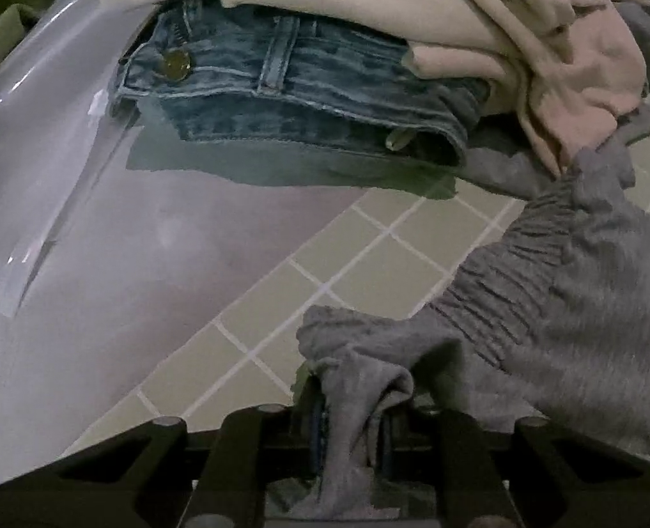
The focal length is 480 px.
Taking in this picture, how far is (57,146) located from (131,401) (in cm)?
15.7

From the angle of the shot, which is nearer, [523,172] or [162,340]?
[162,340]

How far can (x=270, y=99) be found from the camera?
8.50 inches

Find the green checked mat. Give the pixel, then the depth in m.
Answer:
(370,252), 0.223 m

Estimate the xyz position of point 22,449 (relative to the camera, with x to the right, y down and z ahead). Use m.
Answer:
(-0.129, 0.077, 0.161)

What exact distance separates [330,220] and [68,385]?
0.145m

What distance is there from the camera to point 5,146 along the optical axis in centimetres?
22.3

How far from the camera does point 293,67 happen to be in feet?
0.695

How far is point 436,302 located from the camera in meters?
0.201

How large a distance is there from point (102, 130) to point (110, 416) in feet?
0.537

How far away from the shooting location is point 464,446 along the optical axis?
82 millimetres

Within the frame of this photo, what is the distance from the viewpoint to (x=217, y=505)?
0.064m

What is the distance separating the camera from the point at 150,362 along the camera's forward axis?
0.617ft

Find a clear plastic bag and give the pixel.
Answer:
(31,169)

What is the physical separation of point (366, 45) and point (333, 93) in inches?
1.25

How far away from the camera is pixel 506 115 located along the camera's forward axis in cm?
25.1

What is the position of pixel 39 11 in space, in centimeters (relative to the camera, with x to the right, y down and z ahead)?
(-21.8, -19.2, 27.5)

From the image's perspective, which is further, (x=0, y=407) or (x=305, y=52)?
(x=305, y=52)
